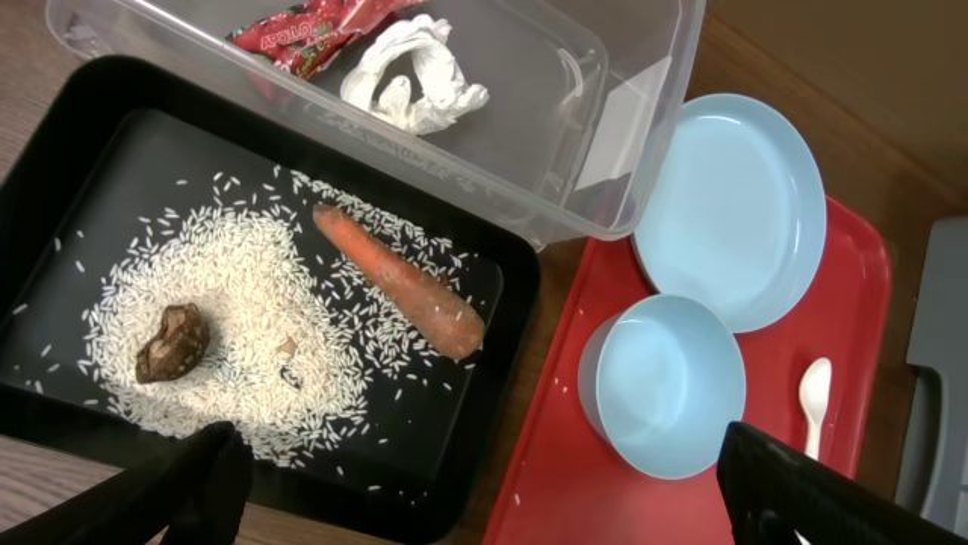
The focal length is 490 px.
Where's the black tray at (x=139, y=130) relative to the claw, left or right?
left
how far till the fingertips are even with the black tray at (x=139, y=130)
approx. 21.6 cm
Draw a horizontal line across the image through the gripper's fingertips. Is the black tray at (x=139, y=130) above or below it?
above
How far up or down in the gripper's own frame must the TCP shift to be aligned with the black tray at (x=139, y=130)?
up: 2.3 cm
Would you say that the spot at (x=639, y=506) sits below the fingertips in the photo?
yes
